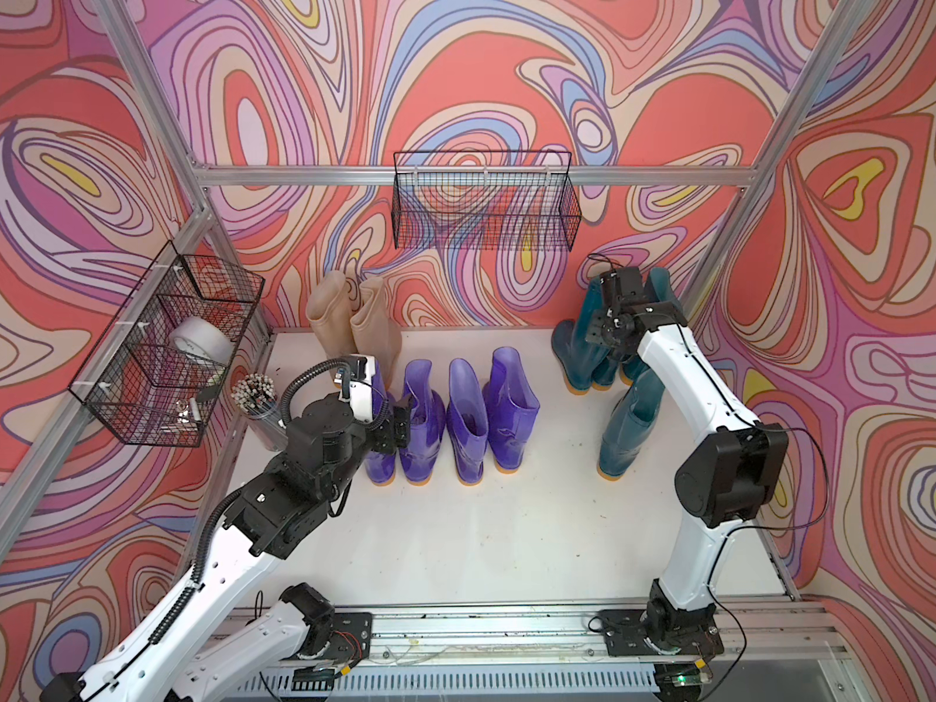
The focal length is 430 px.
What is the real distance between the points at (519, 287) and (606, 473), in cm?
53.6
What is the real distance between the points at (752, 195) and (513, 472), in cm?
79.5
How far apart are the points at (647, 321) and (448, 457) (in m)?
0.530
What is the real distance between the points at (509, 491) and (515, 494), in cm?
1.4
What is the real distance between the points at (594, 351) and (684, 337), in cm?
36.7
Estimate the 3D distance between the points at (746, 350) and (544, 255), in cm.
51.3
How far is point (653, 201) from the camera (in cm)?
98.7
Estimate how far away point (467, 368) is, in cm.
80.6
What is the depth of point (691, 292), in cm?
114.3
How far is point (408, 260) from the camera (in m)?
1.099
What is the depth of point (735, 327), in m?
1.008
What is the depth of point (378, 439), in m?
0.598
